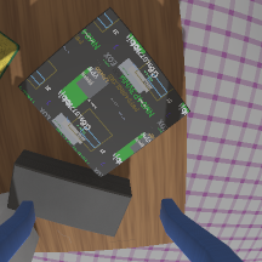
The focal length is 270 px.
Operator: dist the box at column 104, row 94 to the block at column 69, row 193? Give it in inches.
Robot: about 2.8 in
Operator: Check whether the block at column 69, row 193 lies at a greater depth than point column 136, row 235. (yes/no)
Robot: no
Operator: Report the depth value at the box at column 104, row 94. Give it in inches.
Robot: about 6.3 in
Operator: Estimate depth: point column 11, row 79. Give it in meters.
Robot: about 0.172 m
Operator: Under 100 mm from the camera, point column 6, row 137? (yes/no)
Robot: no
